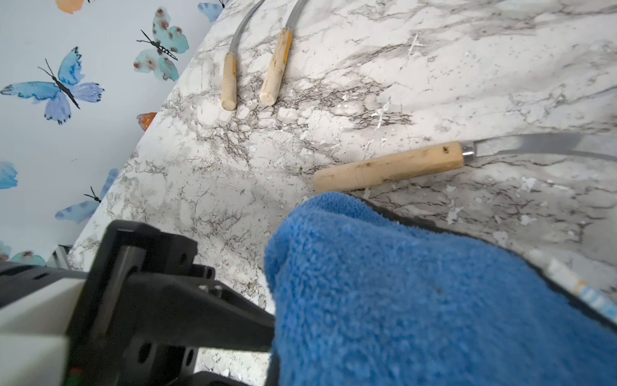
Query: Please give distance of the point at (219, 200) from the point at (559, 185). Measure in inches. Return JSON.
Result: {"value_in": 13.0}
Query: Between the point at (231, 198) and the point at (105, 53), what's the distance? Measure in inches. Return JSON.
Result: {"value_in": 17.9}
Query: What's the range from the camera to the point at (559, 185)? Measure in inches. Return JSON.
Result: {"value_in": 6.9}
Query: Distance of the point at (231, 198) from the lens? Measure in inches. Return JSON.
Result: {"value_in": 12.8}
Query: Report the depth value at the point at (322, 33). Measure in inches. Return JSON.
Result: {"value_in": 14.4}
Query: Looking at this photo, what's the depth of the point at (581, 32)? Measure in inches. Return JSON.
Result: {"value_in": 8.0}
